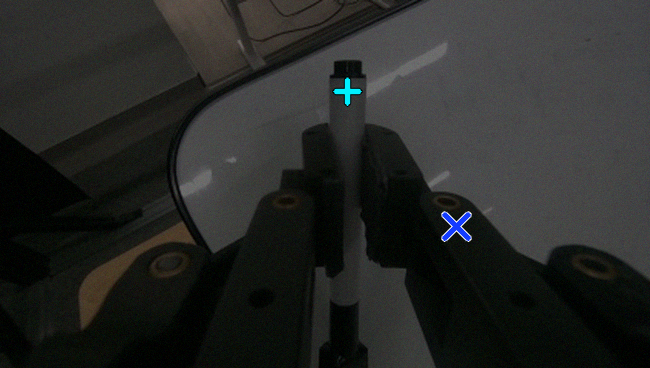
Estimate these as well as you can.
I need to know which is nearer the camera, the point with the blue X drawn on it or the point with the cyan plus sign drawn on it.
The point with the blue X drawn on it, by the look of it.

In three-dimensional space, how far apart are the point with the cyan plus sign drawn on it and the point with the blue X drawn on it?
roughly 2 inches

